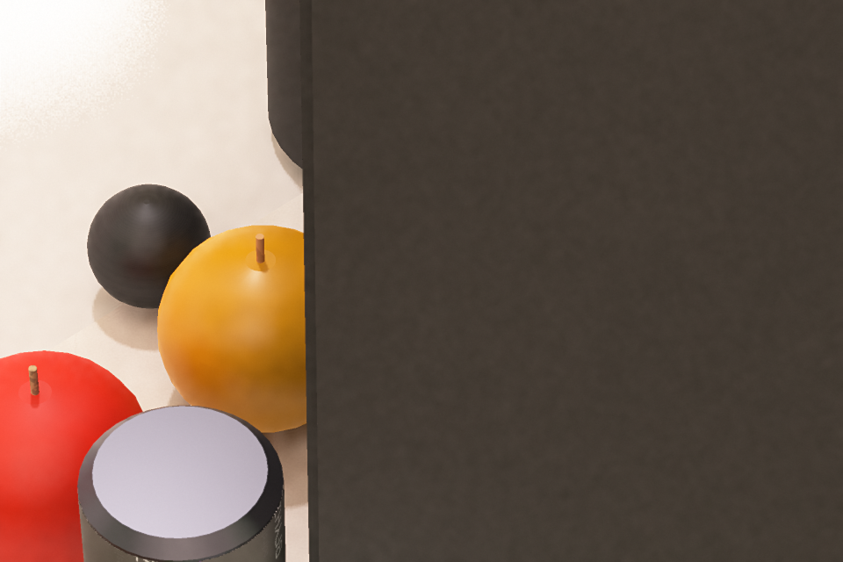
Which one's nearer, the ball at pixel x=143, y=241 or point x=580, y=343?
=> It's point x=580, y=343.
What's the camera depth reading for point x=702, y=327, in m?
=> Roughly 0.775m.
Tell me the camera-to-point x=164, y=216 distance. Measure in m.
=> Its depth is about 1.078m.
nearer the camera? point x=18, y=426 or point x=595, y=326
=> That would be point x=595, y=326.
